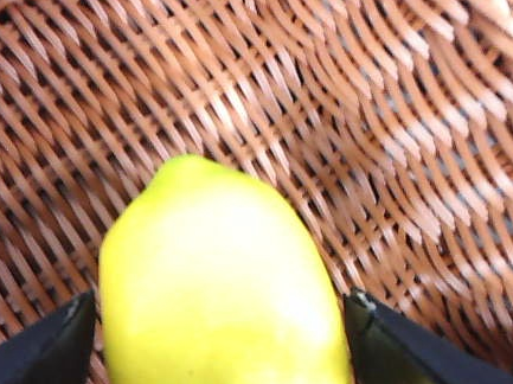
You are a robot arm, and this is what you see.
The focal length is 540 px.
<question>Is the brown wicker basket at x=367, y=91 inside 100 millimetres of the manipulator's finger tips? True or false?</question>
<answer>True.</answer>
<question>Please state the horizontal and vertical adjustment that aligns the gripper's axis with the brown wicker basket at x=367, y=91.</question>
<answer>Right: 41 millimetres, up: 47 millimetres.</answer>
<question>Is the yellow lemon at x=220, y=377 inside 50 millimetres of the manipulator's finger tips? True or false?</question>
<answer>True.</answer>
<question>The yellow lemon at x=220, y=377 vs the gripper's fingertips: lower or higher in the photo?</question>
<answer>Lower.</answer>
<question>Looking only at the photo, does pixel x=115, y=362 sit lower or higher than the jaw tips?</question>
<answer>Lower.</answer>
